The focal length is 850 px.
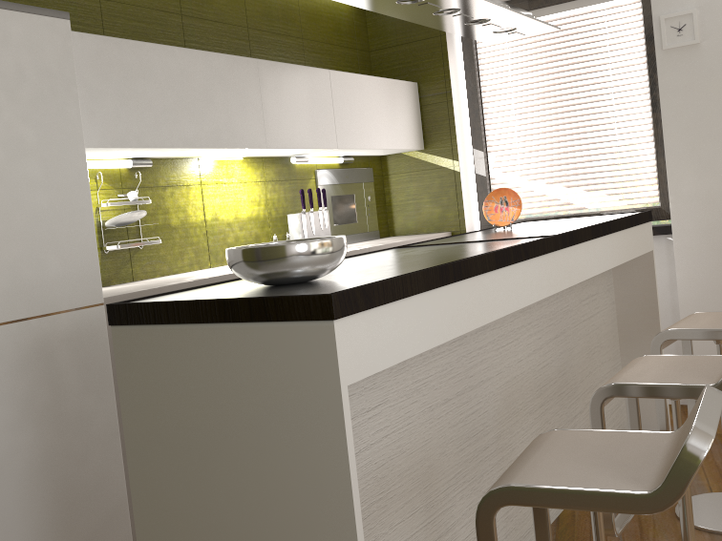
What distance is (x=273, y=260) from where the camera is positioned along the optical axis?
2.01 metres

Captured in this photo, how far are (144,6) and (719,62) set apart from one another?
293 centimetres

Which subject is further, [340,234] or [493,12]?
[340,234]

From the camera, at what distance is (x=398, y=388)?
2368 mm

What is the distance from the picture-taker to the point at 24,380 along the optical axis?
2.64 m

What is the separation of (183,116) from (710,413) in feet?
8.33

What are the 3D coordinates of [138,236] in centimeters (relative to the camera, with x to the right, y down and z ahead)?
(-99, -15, 373)

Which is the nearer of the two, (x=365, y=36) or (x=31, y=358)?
(x=31, y=358)

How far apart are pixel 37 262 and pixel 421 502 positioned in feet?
4.68

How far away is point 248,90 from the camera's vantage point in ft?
12.9

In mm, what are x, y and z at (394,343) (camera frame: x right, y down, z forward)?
(77, 165, 1939)

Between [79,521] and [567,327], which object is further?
[567,327]

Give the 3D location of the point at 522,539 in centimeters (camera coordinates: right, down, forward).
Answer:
(58, 96, 309)

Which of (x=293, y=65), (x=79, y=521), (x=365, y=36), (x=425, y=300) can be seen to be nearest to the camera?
(x=425, y=300)

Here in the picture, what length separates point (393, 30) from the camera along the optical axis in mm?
5503

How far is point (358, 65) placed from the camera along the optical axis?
5480 mm

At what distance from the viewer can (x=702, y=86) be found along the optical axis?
14.8ft

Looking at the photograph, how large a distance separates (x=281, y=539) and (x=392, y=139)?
140 inches

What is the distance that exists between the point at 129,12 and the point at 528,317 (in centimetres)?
220

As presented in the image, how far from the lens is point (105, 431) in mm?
2919

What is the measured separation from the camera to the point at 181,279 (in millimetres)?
3529

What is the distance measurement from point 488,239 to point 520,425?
0.70 m

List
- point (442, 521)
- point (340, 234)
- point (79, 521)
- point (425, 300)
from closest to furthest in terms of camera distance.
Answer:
1. point (425, 300)
2. point (442, 521)
3. point (79, 521)
4. point (340, 234)
